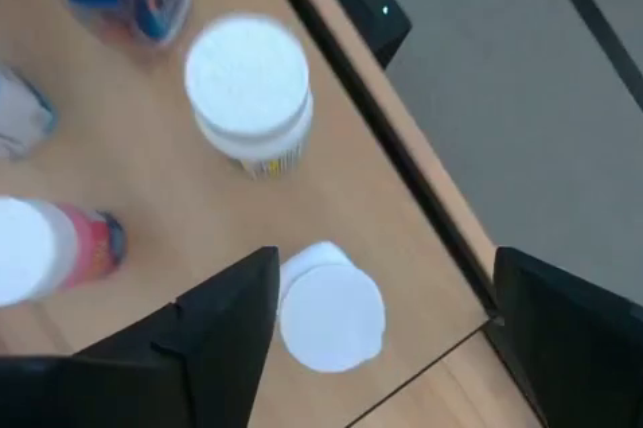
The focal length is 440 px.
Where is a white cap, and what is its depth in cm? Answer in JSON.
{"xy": [6, 246], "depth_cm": 15.0}
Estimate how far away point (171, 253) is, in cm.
23.2
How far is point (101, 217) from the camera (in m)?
0.211
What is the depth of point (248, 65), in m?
0.155
